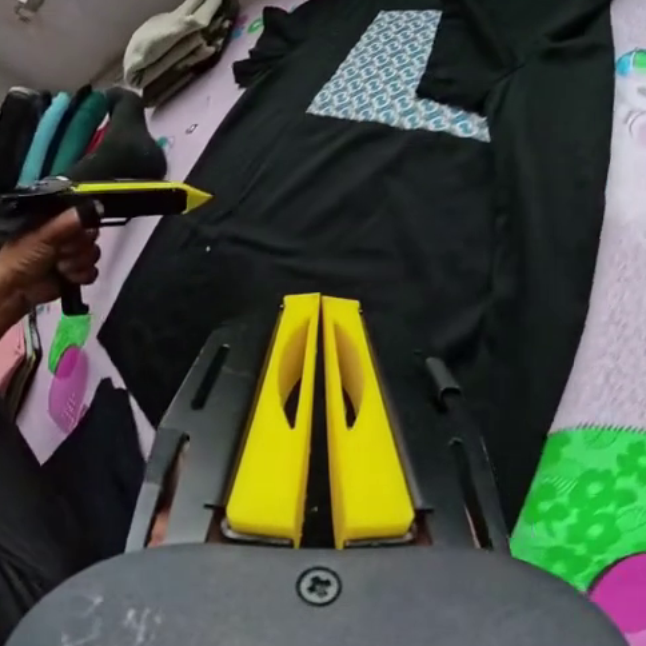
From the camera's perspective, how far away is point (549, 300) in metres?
0.193

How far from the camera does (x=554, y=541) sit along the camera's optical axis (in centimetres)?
15.7

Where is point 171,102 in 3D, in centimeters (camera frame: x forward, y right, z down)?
(55.8, -27.1, -39.0)

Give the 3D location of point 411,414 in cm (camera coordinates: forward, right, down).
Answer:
(7.8, 1.9, 2.0)

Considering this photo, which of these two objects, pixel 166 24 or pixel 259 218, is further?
pixel 166 24

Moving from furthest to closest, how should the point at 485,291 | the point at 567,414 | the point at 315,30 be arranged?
the point at 315,30, the point at 485,291, the point at 567,414

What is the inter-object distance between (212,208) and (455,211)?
25.8cm

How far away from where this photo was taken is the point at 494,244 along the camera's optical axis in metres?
0.217

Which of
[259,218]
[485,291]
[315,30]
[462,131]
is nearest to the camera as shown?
[485,291]

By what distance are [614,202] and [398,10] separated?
1.097ft

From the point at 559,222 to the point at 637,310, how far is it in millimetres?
72

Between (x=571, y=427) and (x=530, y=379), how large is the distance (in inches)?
1.40

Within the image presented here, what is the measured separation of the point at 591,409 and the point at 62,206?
14.45 inches

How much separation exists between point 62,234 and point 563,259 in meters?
0.341

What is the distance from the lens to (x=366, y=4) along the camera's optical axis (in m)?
0.360

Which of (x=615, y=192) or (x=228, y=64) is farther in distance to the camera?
(x=228, y=64)

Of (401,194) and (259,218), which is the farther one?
(259,218)

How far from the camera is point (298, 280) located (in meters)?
0.289

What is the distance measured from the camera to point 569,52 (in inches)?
8.23

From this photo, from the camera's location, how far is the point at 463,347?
213 mm

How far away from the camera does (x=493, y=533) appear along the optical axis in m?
0.059

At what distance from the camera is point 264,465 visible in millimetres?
67

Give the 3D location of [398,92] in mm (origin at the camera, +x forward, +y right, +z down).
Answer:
(294, 70, -207)
